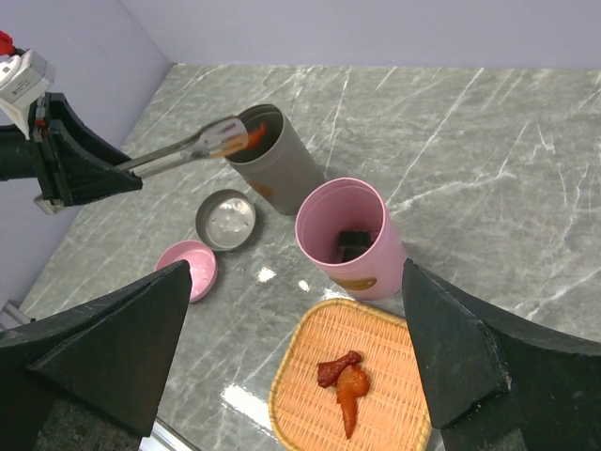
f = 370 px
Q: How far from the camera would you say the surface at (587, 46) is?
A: Somewhere near 513 millimetres.
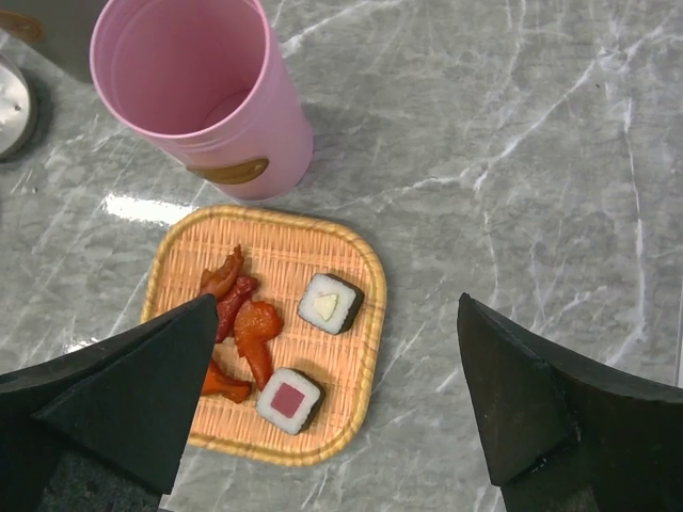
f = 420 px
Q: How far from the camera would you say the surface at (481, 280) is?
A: Somewhere near 361 millimetres.
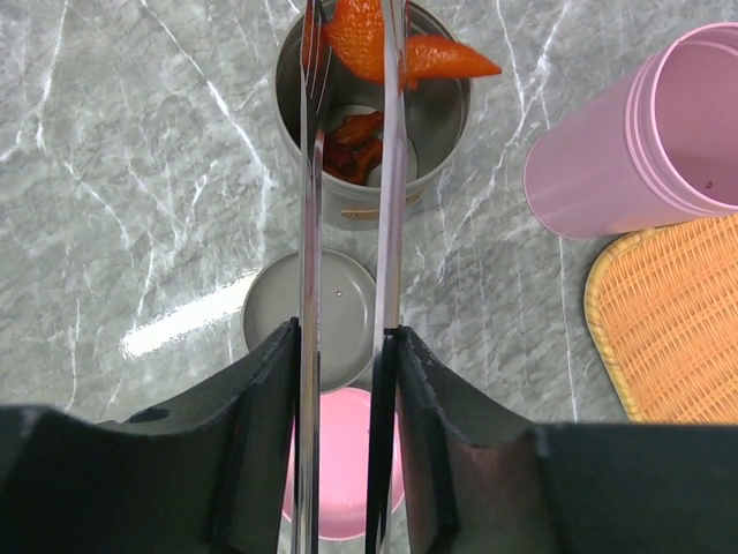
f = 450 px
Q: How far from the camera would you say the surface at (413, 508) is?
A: Somewhere near 92 millimetres.
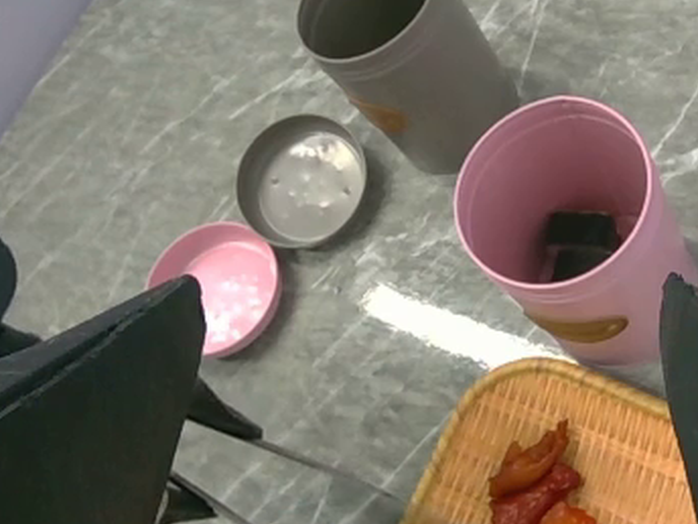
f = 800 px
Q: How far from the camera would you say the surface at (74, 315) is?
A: Somewhere near 763 millimetres.
